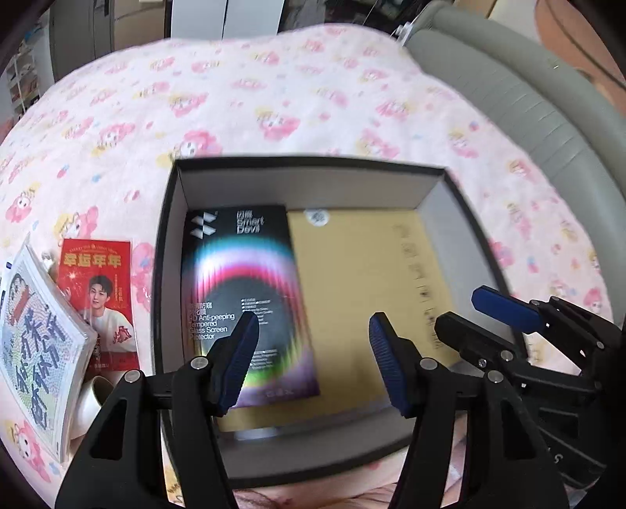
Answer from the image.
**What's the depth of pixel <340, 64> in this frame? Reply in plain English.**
The range from the camera to pixel <340, 64> is 23.7 inches.

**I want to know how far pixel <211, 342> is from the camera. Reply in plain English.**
The range from the camera to pixel <211, 342> is 6.6 inches.

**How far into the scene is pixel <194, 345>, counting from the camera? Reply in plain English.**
The distance from the camera to pixel <194, 345> comes out to 6.4 inches.

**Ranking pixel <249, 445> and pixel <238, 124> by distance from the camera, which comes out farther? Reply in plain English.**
Seen from the camera, of pixel <249, 445> and pixel <238, 124> the further one is pixel <238, 124>.

